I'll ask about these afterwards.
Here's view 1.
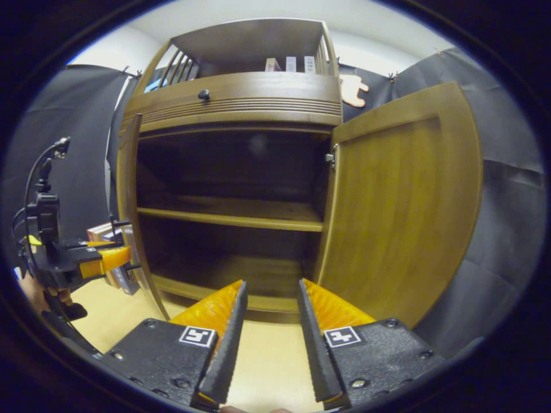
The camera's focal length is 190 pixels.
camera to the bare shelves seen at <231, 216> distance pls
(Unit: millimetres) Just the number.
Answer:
387
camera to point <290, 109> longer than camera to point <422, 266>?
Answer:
Yep
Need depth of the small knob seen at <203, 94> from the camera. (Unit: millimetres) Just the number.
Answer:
285
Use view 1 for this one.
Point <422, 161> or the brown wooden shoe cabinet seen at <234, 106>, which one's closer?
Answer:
point <422, 161>
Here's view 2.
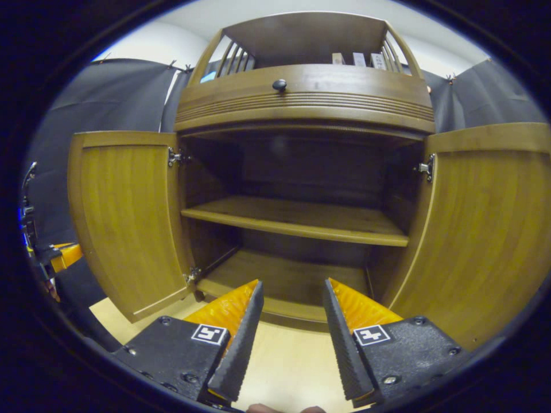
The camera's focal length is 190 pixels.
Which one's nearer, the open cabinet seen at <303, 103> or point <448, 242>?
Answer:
point <448, 242>
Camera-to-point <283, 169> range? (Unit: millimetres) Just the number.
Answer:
595
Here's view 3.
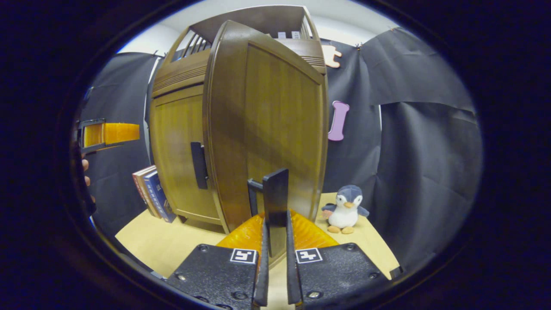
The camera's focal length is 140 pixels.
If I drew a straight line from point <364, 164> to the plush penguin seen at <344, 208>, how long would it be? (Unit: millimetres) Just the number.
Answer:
597
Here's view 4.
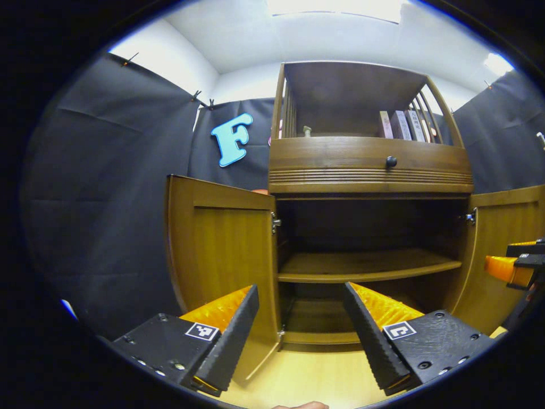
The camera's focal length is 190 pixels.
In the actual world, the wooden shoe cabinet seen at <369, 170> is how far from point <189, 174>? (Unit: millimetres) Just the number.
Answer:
867
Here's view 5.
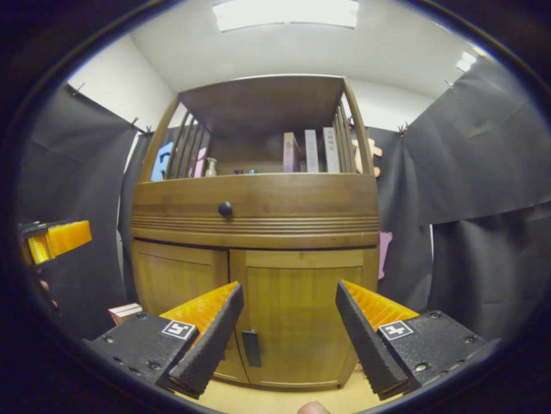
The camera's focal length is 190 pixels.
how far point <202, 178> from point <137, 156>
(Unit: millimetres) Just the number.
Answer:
860
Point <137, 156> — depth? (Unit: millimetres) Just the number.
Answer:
812
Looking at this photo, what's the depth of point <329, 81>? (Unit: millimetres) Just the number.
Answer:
463
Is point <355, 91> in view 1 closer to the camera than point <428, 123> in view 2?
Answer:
Nope
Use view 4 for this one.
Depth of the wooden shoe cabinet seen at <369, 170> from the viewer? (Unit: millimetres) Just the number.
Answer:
335
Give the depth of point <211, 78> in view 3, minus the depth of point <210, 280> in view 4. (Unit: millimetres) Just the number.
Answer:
-93
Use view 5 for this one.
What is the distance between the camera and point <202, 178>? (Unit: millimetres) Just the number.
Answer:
342
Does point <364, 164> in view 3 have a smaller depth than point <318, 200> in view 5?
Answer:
Nope
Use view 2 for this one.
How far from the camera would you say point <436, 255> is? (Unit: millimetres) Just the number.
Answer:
178
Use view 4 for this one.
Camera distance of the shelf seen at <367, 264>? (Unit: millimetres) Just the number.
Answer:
417
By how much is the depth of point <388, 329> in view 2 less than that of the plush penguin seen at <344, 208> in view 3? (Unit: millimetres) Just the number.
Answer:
385
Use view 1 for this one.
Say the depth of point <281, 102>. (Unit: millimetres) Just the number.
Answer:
297
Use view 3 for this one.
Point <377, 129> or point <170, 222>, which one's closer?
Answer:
point <170, 222>
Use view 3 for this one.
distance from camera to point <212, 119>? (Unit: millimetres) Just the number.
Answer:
113
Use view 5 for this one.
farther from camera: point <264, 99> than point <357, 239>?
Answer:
Yep
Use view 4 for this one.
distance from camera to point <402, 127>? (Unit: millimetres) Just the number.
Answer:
493
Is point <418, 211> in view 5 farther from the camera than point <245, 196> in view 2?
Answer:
Yep
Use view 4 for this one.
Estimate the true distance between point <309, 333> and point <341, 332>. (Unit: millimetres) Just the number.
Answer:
100
